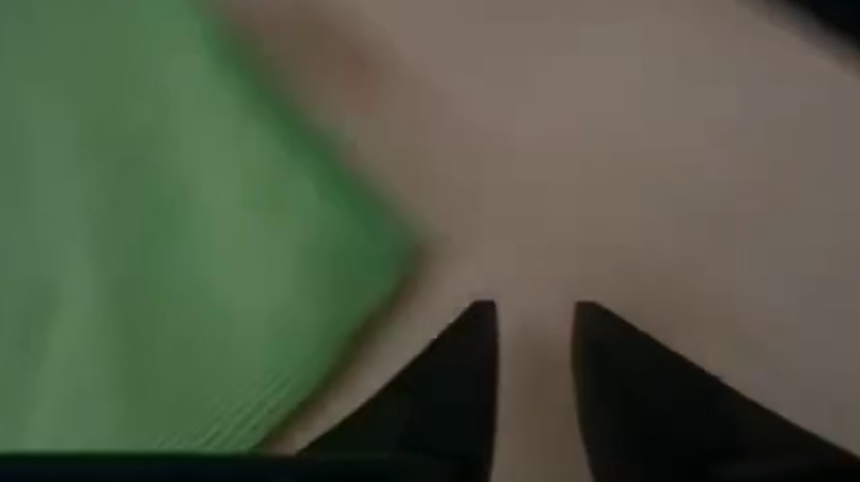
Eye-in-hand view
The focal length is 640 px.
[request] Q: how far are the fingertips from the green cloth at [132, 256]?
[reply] 10 centimeters.
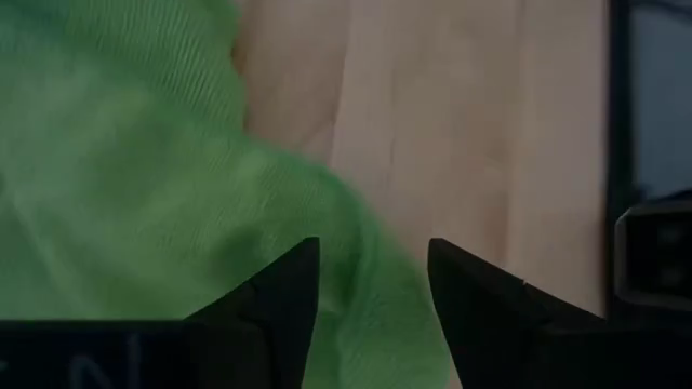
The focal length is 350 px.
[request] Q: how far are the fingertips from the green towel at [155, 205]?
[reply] 9 centimeters.
